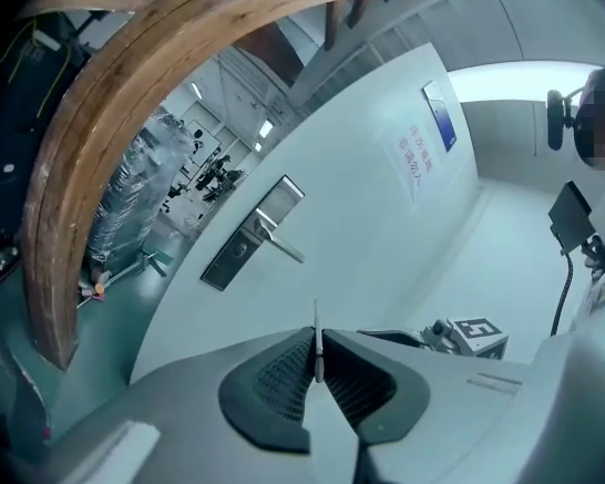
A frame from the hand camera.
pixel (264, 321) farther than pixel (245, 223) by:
12 cm
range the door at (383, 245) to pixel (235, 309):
52 cm
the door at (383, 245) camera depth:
54 cm
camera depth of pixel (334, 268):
51 cm
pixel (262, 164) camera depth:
35 cm
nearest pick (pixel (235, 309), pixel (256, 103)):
pixel (235, 309)
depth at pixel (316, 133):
36 cm
